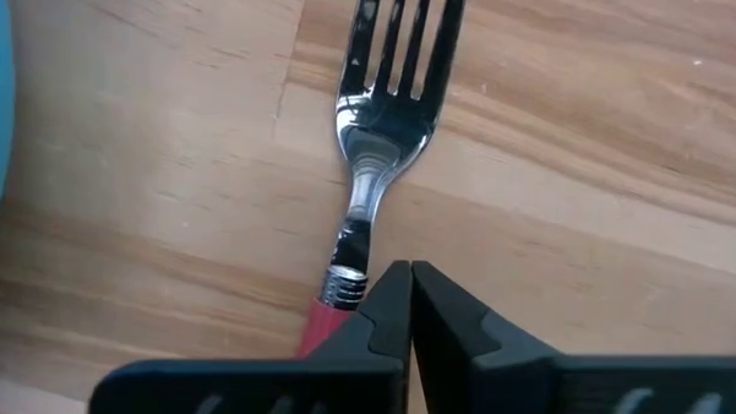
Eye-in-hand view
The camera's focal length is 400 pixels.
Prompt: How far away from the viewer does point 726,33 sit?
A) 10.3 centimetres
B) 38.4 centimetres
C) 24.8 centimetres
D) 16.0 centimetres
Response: A) 10.3 centimetres

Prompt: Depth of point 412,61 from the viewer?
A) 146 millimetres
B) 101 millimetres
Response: B) 101 millimetres

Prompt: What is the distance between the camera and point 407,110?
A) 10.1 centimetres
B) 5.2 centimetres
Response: A) 10.1 centimetres

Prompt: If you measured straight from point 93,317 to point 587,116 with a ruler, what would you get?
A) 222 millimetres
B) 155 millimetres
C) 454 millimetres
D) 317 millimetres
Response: B) 155 millimetres

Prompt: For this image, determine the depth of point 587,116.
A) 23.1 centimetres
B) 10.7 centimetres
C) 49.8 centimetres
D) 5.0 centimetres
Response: B) 10.7 centimetres

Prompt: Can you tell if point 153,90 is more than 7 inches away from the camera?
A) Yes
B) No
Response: B) No

